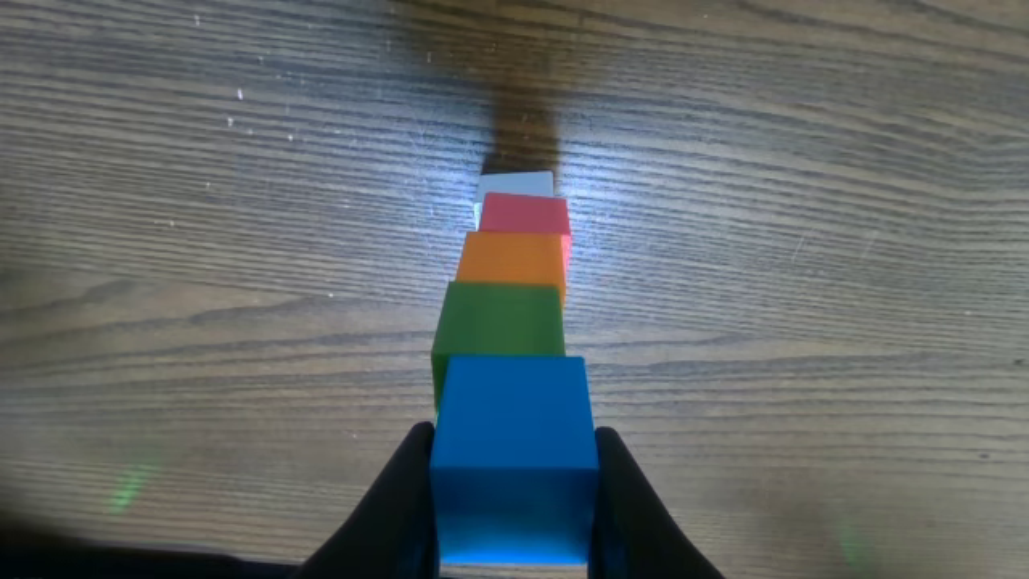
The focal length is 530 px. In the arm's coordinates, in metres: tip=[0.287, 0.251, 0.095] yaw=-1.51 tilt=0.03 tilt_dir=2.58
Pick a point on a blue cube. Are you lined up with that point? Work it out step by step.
Blue cube: at (512, 467)
Going straight down, the gripper lands at: (513, 456)
Error right in the picture ≈ 0.000 m
Error up in the picture ≈ 0.017 m, ignoring height (the point only appears below the landing spot because of the viewpoint)
Picture right, in the arm's axes = (cos(yaw), sin(yaw)) = (cos(-1.51), sin(-1.51)) = (0.061, -0.998)
Picture up, in the arm's axes = (-sin(yaw), cos(yaw)) = (0.998, 0.061)
Move = error right × picture right + error up × picture up = 0.000 × (0.061, -0.998) + 0.017 × (0.998, 0.061) = (0.017, 0.001) m
Goal = tip + move = (0.287, 0.251) + (0.017, 0.001) = (0.304, 0.252) m
Length of the move = √(0.017² + 0.001²) = 0.017 m
Lined up (within 0.02 m)? 0.017 < 0.02, so yes
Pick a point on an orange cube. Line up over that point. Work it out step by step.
Orange cube: at (505, 258)
Going straight down, the gripper lands at: (513, 456)
Error right in the picture ≈ -0.004 m
Error up in the picture ≈ 0.020 m
Picture right, in the arm's axes = (cos(yaw), sin(yaw)) = (cos(-1.51), sin(-1.51)) = (0.061, -0.998)
Picture up, in the arm's axes = (-sin(yaw), cos(yaw)) = (0.998, 0.061)
Move = error right × picture right + error up × picture up = -0.004 × (0.061, -0.998) + 0.020 × (0.998, 0.061) = (0.020, 0.005) m
Goal = tip + move = (0.287, 0.251) + (0.020, 0.005) = (0.307, 0.256) m
Length of the move = √(0.020² + 0.005²) = 0.021 m
Already lined up (within 0.02 m)? 0.021 ≥ 0.02, so no
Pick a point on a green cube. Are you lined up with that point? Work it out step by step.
Green cube: at (499, 316)
Going straight down, the gripper lands at: (513, 456)
Error right in the picture ≈ -0.004 m
Error up in the picture ≈ 0.017 m
Picture right, in the arm's axes = (cos(yaw), sin(yaw)) = (cos(-1.51), sin(-1.51)) = (0.061, -0.998)
Picture up, in the arm's axes = (-sin(yaw), cos(yaw)) = (0.998, 0.061)
Move = error right × picture right + error up × picture up = -0.004 × (0.061, -0.998) + 0.017 × (0.998, 0.061) = (0.017, 0.005) m
Goal = tip + move = (0.287, 0.251) + (0.017, 0.005) = (0.304, 0.256) m
Length of the move = √(0.017² + 0.005²) = 0.018 m
Lined up (within 0.02 m)? 0.018 < 0.02, so yes
